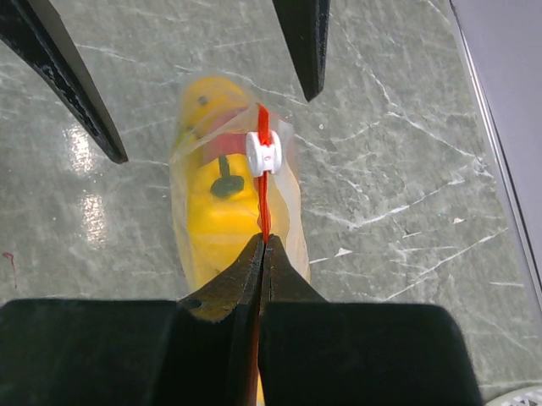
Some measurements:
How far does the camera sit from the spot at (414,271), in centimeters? 48 centimeters, roughly.
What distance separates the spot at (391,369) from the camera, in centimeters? Roughly 3 centimeters.
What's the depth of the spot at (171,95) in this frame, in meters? Close to 0.43 meters.
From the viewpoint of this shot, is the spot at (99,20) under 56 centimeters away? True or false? true
